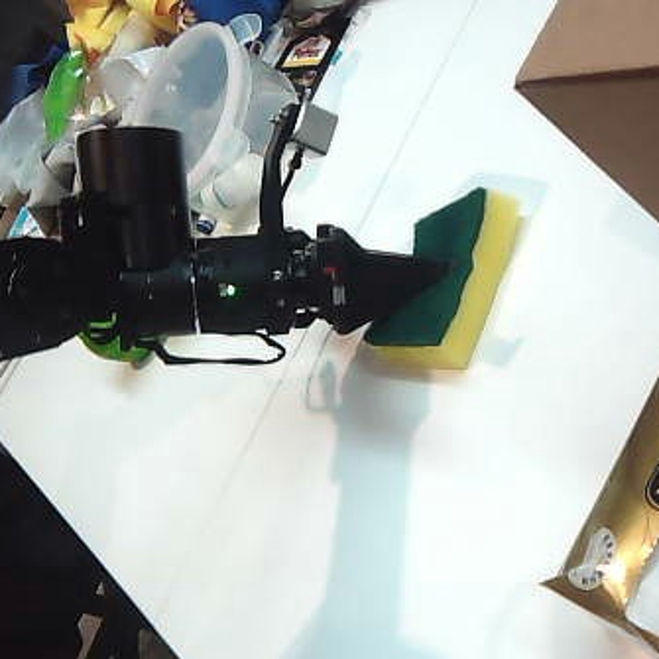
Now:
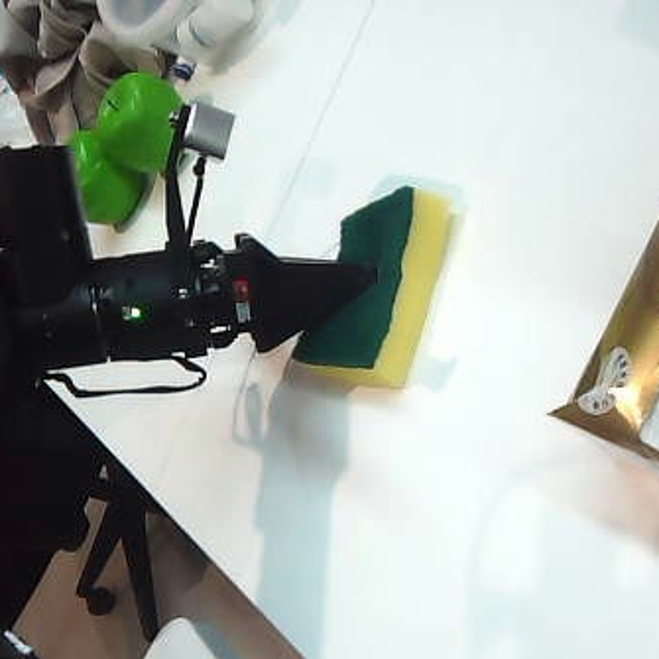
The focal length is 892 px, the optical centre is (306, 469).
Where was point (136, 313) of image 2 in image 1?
moved
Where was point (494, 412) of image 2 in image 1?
[490, 570]
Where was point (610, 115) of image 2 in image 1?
[598, 304]
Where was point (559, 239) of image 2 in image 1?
[552, 412]
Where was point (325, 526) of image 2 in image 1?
out of view
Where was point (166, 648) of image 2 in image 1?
out of view
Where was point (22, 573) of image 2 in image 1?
out of view
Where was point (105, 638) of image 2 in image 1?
out of view
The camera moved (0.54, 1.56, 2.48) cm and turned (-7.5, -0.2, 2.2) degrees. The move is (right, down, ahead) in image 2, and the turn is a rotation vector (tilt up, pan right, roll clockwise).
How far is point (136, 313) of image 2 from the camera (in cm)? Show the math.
Match in image 1: it moved, so can't triangulate
Depth by eye ≈ 46.4 cm
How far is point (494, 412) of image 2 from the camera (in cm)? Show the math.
Match in image 1: (490, 570)
Lens distortion: small
Corrected for the turn = (490, 570) rotated by (7.5, 0.2, -2.2) degrees = (494, 446)
Shift in y = 446 − 412 = 34 px
Pixels from centre = 446 − 469 = -23 px
Depth = (focal length × move down − pixels from centre × move ahead) ÷ shift = (892 × 1.56 − (-23) × 2.48) ÷ 34 = (1391.52 − (-57.04)) ÷ 34 = 1448.56 ÷ 34 = 42.6 cm
